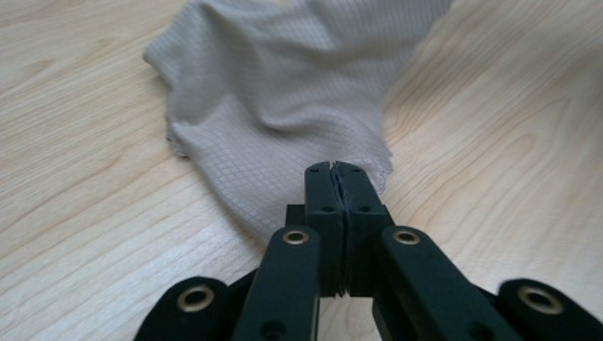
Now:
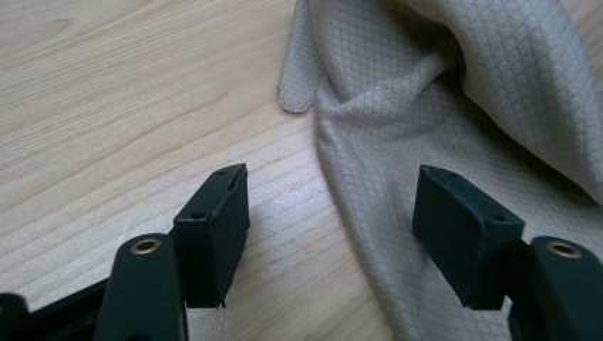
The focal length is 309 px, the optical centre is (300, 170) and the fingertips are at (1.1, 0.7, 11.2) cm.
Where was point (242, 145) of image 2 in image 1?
[133, 207]
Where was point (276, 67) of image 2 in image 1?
[167, 127]
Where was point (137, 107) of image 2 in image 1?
[28, 181]
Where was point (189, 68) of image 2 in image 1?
[82, 137]
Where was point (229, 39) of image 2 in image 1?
[122, 103]
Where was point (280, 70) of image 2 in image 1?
[170, 130]
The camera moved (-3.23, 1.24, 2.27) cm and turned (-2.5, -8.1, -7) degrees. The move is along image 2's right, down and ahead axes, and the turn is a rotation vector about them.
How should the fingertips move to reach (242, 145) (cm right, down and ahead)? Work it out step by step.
Same point in image 1: (133, 207)
Lens distortion: small
Without the rotation = (133, 207) rotated by (2.5, 8.1, 7) degrees = (184, 175)
Parallax in x = 184 − 242 = -58 px
Pixels from centre = 184 − 300 = -116 px
Depth = (focal length × move right − pixels from centre × move ahead) ÷ parallax = (309 × (-3.23) − (-116) × 2.27) ÷ (-58) = (-998.07 − (-263.32)) ÷ (-58) = -734.75 ÷ (-58) = 12.7 cm
Right of the camera = (x − centre x) × depth ÷ focal length = (242 − 300) × 12.7 ÷ 309 = -2.4 cm
Down from the camera = (y − centre y) × depth ÷ focal length = (145 − 170) × 12.7 ÷ 309 = -1.0 cm
Offset = (right, down, depth) − fingertips = (-2.4, -1.0, 12.7) − (1.1, 0.7, 11.2) = (-3.5, -1.7, 1.5) cm
Between the fingers? no
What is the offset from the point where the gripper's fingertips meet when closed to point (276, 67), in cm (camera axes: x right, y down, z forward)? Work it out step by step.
Same point in image 1: (167, 127)
Lens distortion: small
Without the rotation = (167, 127) rotated by (2.5, 8.1, 7) degrees = (222, 103)
Parallax in x = 222 − 276 = -54 px
Pixels from centre = 222 − 300 = -78 px
Depth = (focal length × move right − pixels from centre × move ahead) ÷ parallax = (309 × (-3.23) − (-78) × 2.27) ÷ (-54) = (-998.07 − (-177.06)) ÷ (-54) = -821.01 ÷ (-54) = 15.2 cm
Right of the camera = (x − centre x) × depth ÷ focal length = (276 − 300) × 15.2 ÷ 309 = -1.2 cm
Down from the camera = (y − centre y) × depth ÷ focal length = (67 − 170) × 15.2 ÷ 309 = -5.1 cm
Offset = (right, down, depth) − fingertips = (-1.2, -5.1, 15.2) − (1.1, 0.7, 11.2) = (-2.3, -5.8, 4.0) cm
Between the fingers? no
